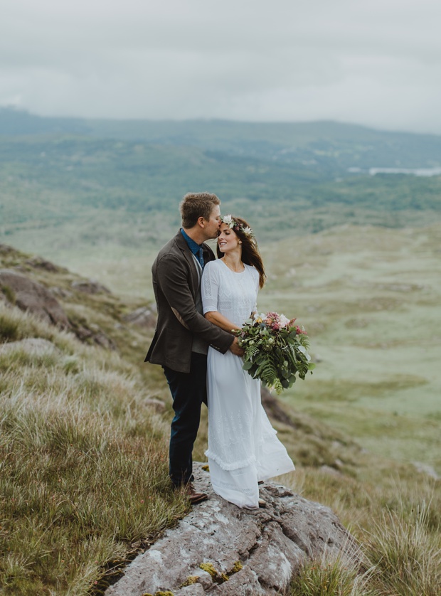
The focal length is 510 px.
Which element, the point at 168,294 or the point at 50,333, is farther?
the point at 50,333

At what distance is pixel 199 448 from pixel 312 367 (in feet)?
12.2

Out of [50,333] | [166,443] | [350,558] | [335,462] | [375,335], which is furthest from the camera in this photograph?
[375,335]

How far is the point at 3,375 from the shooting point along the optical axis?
23.0 feet

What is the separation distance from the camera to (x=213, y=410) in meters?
5.09

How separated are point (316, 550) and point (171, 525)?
4.88ft

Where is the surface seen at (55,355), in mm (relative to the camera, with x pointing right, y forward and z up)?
(-3026, 9328, -1048)

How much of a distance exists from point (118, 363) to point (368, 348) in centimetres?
4328

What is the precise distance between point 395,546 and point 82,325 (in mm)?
13378

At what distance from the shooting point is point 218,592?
3.89m

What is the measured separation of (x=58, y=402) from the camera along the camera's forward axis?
6.27 metres

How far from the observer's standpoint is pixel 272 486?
19.0 ft

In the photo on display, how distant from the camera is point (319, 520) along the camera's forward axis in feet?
17.5

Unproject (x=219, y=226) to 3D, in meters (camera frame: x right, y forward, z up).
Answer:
(-0.01, 5.10, 0.71)

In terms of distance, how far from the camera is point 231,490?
5.04m

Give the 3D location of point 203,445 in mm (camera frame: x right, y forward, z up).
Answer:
(-281, 8562, -2479)

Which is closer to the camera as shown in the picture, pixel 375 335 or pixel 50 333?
pixel 50 333

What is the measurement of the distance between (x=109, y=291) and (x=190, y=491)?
96.6ft

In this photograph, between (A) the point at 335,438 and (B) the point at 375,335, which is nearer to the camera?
(A) the point at 335,438

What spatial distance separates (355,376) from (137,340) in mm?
22784

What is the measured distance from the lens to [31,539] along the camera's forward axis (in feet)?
12.3

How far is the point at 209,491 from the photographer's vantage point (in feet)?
17.1

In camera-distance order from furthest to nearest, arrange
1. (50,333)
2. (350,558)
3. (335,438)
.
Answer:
(335,438)
(50,333)
(350,558)
